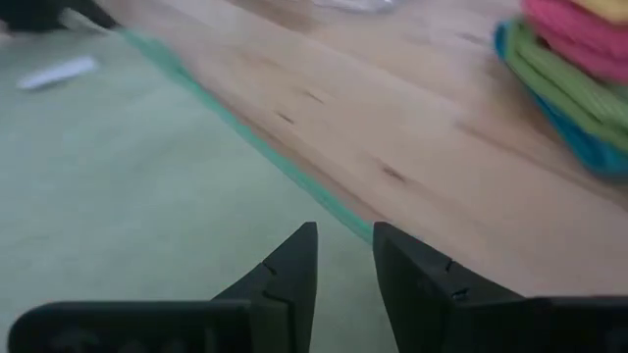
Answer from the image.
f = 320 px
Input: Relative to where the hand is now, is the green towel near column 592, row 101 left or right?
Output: Right
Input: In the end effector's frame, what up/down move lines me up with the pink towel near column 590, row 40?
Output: 6.4 cm up
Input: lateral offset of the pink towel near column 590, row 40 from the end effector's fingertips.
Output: 12.3 cm to the right
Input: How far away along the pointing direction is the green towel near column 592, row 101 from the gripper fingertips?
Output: 6.1 cm
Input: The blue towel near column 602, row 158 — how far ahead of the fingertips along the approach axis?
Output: 5.2 cm
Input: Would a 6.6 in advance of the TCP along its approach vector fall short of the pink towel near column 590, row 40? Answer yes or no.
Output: No
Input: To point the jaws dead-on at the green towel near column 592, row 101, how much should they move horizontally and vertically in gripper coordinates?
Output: 12.4 cm to the right, 3.7 cm up
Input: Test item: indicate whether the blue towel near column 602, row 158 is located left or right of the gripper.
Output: Right
